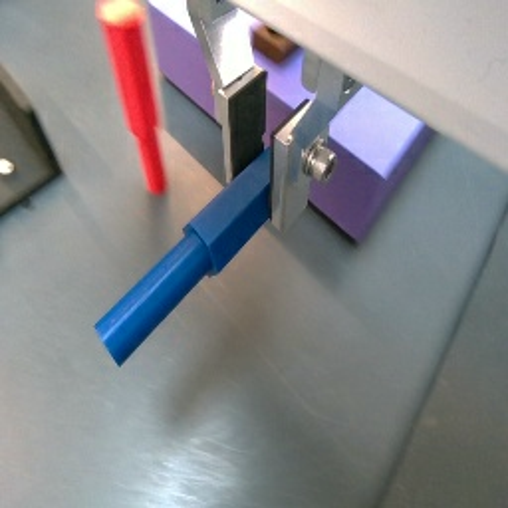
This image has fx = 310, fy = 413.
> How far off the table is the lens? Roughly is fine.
181 millimetres
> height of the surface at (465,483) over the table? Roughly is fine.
30 millimetres
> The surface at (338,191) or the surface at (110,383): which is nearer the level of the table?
the surface at (110,383)
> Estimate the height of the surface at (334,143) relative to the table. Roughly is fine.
52 millimetres
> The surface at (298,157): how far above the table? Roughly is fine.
95 millimetres
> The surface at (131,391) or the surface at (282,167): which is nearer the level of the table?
the surface at (131,391)
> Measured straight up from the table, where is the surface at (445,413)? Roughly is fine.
17 millimetres
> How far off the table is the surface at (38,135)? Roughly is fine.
32 millimetres
